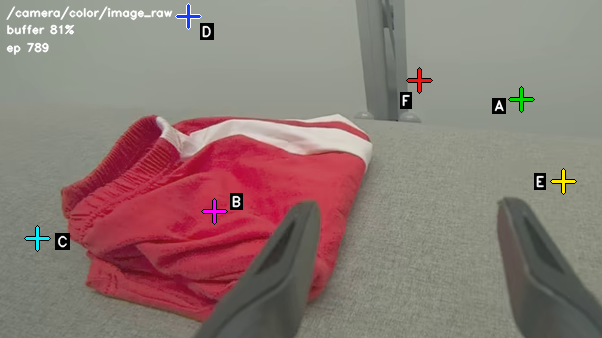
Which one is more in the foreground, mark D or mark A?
mark A
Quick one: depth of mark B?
26.5 cm
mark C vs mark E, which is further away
mark C
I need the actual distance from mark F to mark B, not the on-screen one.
48.1 cm
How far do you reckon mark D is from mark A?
55.8 cm
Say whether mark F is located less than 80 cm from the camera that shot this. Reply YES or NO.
YES
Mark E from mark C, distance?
35.3 cm
